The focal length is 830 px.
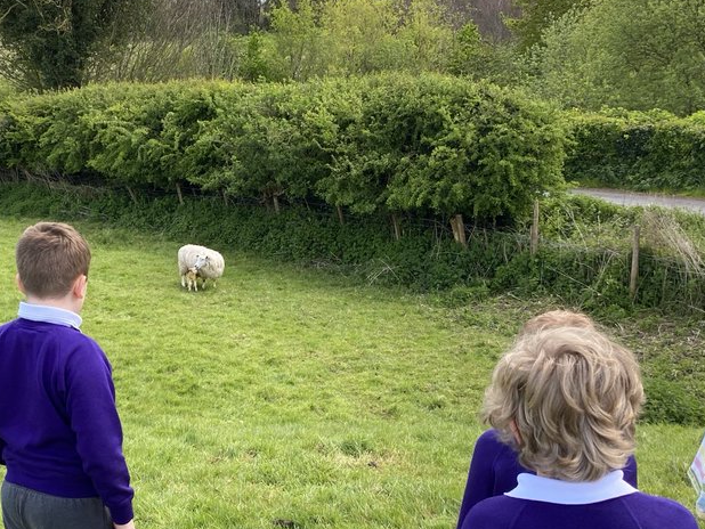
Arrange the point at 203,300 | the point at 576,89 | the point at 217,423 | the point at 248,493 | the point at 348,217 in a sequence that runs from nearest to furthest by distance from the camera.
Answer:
the point at 248,493, the point at 217,423, the point at 203,300, the point at 348,217, the point at 576,89

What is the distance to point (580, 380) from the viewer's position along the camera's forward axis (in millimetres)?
1896

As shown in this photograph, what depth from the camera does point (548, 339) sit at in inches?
78.2

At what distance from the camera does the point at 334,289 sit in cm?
1542

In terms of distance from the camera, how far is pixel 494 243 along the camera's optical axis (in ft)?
49.6

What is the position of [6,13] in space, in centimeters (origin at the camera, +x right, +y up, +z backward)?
(-1111, 806, -2613)

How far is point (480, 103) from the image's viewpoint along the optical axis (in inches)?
591

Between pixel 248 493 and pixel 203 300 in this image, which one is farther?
pixel 203 300

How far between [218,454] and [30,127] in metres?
17.5

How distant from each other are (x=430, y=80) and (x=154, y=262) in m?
6.50

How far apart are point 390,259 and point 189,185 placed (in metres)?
6.69

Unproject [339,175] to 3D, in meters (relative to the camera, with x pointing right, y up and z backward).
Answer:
(-0.29, 1.67, -16.01)

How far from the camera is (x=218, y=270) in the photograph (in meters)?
15.2

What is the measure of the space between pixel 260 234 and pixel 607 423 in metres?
16.3

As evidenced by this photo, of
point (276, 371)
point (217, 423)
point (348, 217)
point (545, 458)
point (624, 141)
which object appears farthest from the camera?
point (624, 141)

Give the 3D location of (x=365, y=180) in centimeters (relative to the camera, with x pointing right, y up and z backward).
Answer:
(20, 155, -1592)

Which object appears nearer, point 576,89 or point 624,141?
point 624,141

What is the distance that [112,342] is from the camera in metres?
11.6

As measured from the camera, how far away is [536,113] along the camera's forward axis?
14.9 metres

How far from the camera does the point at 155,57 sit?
3088 centimetres

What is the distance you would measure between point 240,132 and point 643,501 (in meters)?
16.8

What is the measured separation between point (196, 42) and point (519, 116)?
2273 centimetres

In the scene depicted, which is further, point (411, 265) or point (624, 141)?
point (624, 141)
